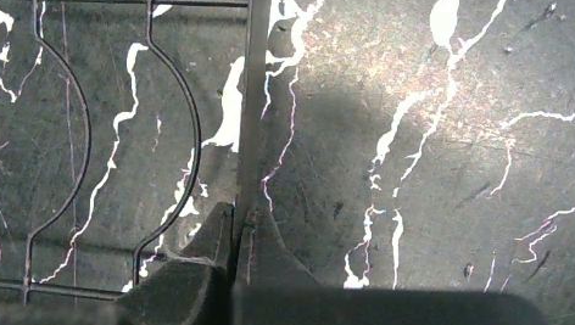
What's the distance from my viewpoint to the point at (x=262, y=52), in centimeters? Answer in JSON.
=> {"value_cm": 17.5}
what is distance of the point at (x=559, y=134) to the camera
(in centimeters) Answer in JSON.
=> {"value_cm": 17.3}
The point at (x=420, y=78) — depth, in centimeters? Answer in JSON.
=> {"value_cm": 17.3}
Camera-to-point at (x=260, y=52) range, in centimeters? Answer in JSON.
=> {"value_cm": 17.5}
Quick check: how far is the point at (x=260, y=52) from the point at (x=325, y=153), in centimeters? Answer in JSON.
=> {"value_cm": 4.0}
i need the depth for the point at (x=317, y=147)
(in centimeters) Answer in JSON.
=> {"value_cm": 17.8}
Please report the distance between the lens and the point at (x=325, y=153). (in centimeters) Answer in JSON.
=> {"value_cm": 17.8}
